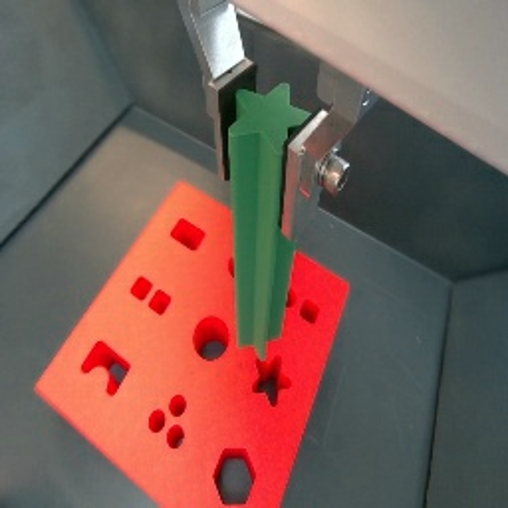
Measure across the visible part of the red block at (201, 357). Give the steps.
Physical size ≈ 23.0 cm
Opposite edges: (102, 289), (305, 429)
Size in the image = √((305 - 102)² + (429 - 289)²) = 247 px
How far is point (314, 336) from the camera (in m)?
0.318
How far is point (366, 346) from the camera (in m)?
0.369
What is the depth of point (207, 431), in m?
0.275
